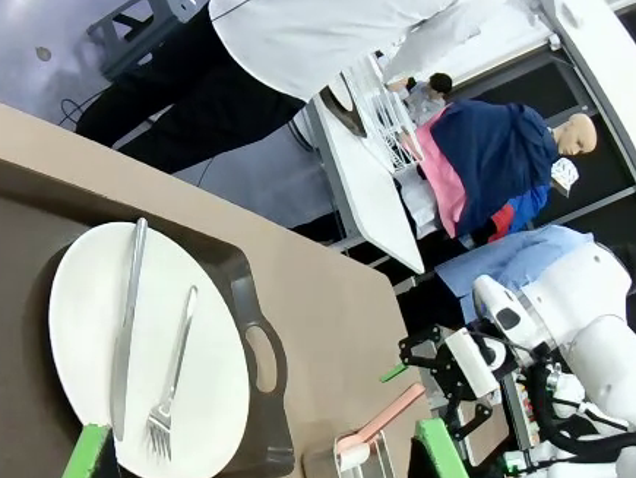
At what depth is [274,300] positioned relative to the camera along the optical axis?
2.453ft

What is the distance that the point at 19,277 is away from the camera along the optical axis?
14.94 inches

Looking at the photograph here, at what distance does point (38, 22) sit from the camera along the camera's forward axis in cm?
175.3

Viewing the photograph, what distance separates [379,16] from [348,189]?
0.492 m

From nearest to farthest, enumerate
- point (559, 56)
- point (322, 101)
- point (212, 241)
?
point (212, 241), point (322, 101), point (559, 56)

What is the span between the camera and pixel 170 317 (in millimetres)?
510

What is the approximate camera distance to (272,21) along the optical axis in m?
1.038

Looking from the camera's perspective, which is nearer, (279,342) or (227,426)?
(227,426)

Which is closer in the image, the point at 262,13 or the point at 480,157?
the point at 262,13

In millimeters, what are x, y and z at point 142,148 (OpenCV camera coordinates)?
(-423, -228, 1238)

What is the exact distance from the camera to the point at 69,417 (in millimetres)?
367

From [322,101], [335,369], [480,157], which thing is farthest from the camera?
[480,157]

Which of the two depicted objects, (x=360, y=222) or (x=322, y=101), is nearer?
(x=360, y=222)

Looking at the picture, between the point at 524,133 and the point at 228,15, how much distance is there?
1349mm

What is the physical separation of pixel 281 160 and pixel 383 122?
1.361 metres

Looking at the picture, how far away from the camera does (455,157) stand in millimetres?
2021

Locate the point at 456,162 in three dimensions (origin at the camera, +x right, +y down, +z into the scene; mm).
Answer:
(544, -300, 2020)

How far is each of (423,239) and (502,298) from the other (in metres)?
1.692

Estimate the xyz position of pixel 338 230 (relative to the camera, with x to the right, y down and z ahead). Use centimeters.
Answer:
(9.5, -4.1, 243.1)

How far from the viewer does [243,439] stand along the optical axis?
1.794ft

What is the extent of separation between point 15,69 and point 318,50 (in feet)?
3.766

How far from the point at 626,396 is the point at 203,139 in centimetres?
99.7

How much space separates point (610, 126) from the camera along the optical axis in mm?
4225
